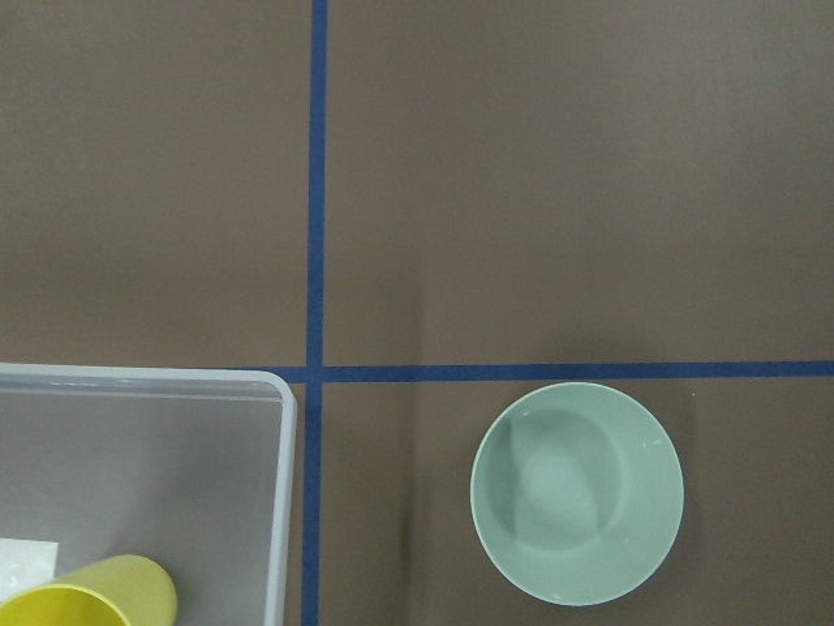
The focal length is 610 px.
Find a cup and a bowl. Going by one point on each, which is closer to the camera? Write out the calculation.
Cup: pixel (125, 590), depth ≈ 29.5 cm
Bowl: pixel (577, 483), depth ≈ 37.6 cm
Depths: 29.5 < 37.6
Closer: cup
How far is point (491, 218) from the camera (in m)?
0.388
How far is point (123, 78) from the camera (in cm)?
37.6
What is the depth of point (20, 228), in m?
0.361
